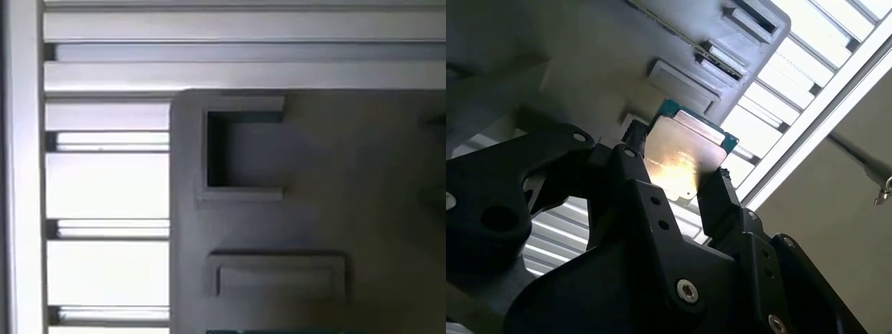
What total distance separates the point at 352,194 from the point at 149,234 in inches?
3.60

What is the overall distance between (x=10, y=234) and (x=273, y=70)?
14.0cm

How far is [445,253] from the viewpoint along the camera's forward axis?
24.0 centimetres

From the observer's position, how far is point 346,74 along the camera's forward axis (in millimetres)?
250

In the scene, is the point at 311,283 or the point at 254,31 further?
the point at 254,31

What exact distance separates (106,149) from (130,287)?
0.063 meters

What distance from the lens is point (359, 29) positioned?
0.826 feet

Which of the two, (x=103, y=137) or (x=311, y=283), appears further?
(x=103, y=137)

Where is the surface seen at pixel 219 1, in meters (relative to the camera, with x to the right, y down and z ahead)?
(-0.001, -0.072, 0.257)

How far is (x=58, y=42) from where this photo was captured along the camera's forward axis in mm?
260

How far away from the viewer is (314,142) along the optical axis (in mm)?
245

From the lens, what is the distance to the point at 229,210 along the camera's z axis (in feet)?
0.804

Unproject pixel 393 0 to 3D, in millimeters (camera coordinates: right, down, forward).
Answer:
(75, -72, 252)

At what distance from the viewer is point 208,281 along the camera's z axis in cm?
23.8

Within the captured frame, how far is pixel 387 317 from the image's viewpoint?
240 mm

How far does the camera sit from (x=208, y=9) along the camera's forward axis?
25.5cm

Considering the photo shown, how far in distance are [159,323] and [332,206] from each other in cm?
9.4

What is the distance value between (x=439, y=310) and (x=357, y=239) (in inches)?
1.89

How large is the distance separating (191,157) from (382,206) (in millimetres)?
85

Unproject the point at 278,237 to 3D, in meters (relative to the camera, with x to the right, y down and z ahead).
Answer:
(0.024, 0.031, 0.243)

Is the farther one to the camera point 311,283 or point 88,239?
point 88,239
